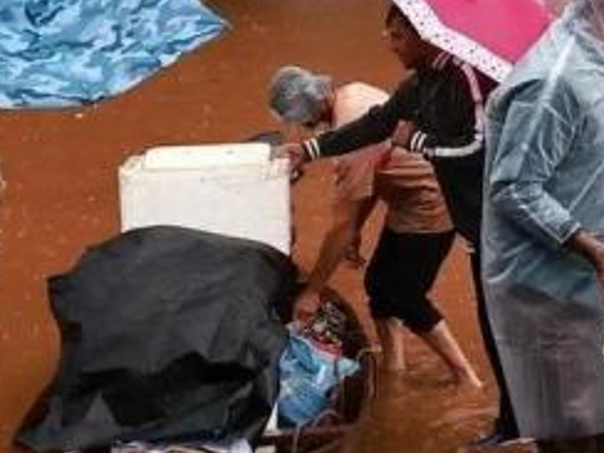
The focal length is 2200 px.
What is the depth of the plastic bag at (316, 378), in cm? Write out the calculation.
Opposite edges: (324, 344), (280, 429)
True size ≈ 31.5 cm
Size in pixels = √((324 - 280)² + (429 - 344)²) = 96 px
Distance from the camera = focal length × true size / size in pixels = 2200 × 31.5 / 96 = 721.9 cm
